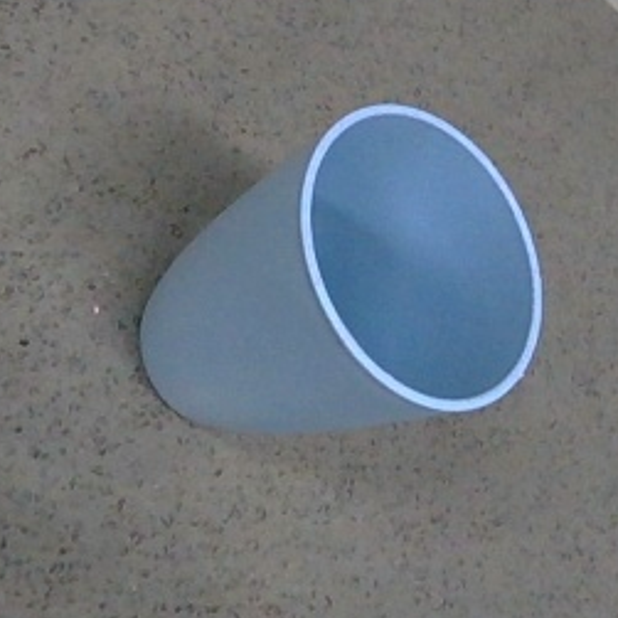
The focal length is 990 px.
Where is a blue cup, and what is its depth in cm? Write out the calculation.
Location: (365, 291)
Endpoints: (151, 298), (533, 241)
Size in the image = sqrt((533 - 151)**2 + (298 - 241)**2) = 386 px
Actual size ~ 10.9 cm
Depth = focal length * actual size / size in the image = 990 * 10.9 / 386 = 28.0 cm
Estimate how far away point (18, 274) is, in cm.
28.8
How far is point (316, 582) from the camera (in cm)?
31.2
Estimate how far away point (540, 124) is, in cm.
47.6
